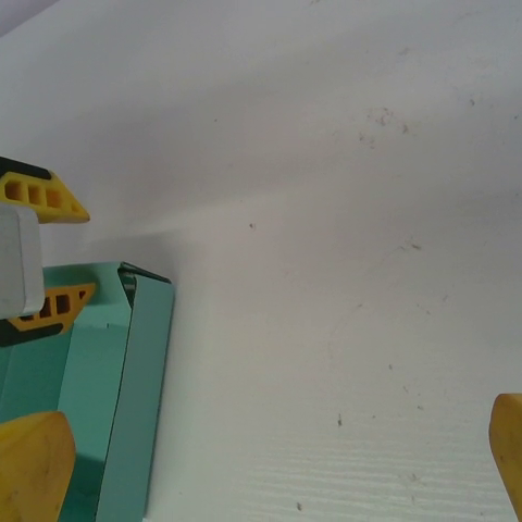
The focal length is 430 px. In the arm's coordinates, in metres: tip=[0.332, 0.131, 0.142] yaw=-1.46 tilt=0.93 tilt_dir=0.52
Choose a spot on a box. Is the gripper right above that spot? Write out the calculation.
Box: at (97, 372)
Where the gripper would land: (399, 421)
Error right in the picture ≈ -0.203 m
Error up in the picture ≈ 0.034 m
Picture right, in the arm's axes = (cos(yaw), sin(yaw)) = (cos(-1.46), sin(-1.46)) = (0.111, -0.994)
Picture up, in the arm's axes = (-sin(yaw), cos(yaw)) = (0.994, 0.111)
Move = error right × picture right + error up × picture up = -0.203 × (0.111, -0.994) + 0.034 × (0.994, 0.111) = (0.011, 0.206) m
Target = tip + move = (0.332, 0.131) + (0.011, 0.206) = (0.343, 0.337) m
Length of the move = √(0.011² + 0.206²) = 0.206 m
Lined up (within 0.02 m)? 0.206 ≥ 0.02, so no
